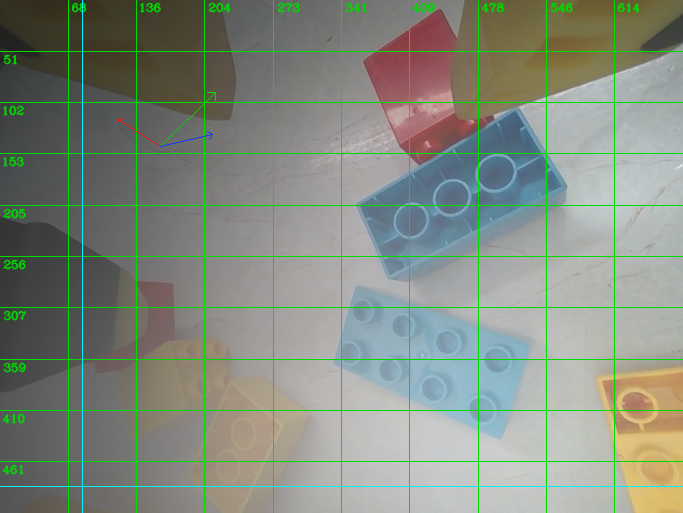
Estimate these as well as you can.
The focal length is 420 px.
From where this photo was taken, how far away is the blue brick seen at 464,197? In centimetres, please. ~14.5 centimetres.
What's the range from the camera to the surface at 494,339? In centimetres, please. ~13.3 centimetres.
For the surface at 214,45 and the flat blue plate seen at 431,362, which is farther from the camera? The flat blue plate seen at 431,362.
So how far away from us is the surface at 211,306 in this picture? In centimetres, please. ~21.5 centimetres.
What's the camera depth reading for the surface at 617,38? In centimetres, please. ~6.0 centimetres.
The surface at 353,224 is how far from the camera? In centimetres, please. ~18.3 centimetres.
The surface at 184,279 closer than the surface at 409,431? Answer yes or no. No.
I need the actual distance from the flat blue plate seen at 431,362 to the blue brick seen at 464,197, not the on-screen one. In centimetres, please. ~5.7 centimetres.
